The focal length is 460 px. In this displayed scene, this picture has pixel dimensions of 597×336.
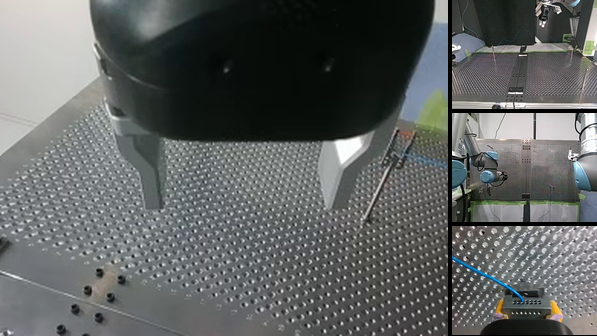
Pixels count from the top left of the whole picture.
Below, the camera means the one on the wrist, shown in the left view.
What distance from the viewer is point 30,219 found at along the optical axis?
0.64 meters

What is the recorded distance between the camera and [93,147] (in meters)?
0.80

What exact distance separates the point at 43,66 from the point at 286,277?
1499mm

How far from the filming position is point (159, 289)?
0.58 meters

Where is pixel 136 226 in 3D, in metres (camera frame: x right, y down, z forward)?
(-0.126, 0.085, 0.663)

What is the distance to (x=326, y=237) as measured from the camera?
2.335 ft

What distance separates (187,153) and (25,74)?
50.35 inches

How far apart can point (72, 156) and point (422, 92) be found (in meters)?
0.97

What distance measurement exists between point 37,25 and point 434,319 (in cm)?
161.8

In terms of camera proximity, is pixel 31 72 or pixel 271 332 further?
pixel 31 72

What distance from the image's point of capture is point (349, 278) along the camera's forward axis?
0.65m

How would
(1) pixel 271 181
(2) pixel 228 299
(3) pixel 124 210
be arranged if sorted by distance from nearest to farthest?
1. (2) pixel 228 299
2. (3) pixel 124 210
3. (1) pixel 271 181

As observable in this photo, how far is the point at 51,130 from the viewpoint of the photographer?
2.695ft

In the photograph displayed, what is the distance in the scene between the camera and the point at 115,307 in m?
0.55

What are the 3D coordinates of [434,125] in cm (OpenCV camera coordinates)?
(47.8, -9.5, 107.9)

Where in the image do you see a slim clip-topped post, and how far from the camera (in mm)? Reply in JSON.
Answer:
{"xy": [381, 187], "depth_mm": 709}

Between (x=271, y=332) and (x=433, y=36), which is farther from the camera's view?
(x=433, y=36)

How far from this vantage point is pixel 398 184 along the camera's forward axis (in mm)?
861
